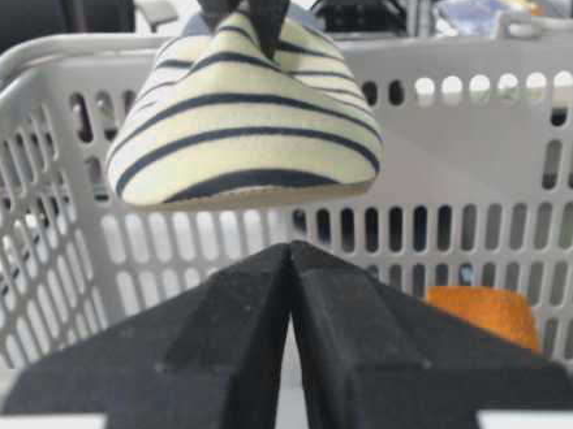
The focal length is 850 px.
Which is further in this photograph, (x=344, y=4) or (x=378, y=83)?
(x=344, y=4)

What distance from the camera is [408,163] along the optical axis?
1.367 ft

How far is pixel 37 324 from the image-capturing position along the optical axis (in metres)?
0.405

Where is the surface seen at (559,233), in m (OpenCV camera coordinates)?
(0.144, 0.010, 0.448)

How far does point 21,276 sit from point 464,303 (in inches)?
8.38

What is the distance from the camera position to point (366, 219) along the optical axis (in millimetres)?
461

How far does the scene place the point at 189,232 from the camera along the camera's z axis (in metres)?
0.473

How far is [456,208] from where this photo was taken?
42.7cm

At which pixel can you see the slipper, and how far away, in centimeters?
[244,126], 20.8 centimeters

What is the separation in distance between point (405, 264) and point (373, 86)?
95 millimetres

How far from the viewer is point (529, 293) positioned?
458mm

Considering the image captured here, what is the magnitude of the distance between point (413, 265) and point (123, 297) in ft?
0.559

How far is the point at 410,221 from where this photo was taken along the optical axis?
431mm

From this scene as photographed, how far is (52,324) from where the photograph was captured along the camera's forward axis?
16.32 inches

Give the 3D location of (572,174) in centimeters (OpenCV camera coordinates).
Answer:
(14.6, -2.0, 43.3)
